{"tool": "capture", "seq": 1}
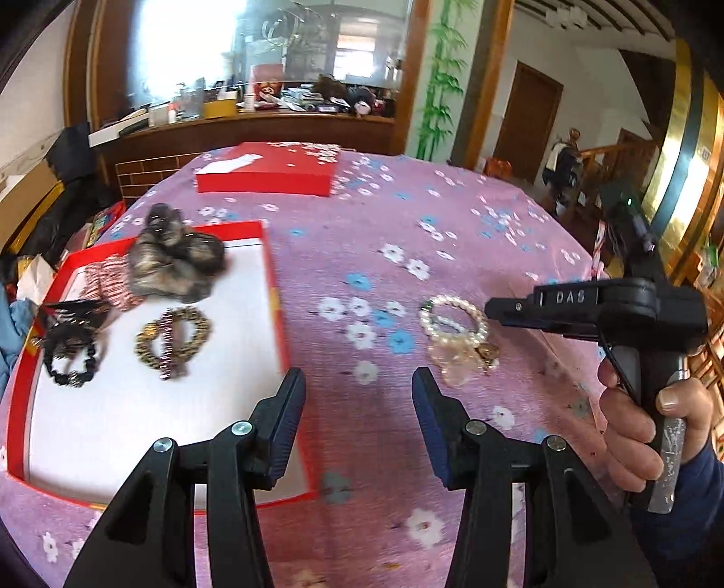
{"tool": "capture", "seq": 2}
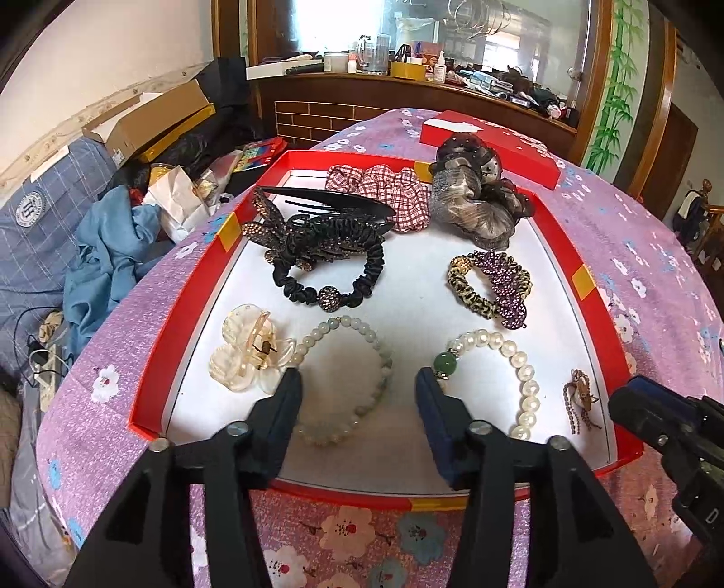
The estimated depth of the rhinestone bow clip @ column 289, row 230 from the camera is 15 cm.
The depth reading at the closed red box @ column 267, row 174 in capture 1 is 39 cm.
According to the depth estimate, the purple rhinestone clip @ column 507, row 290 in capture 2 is 15 cm from the camera.
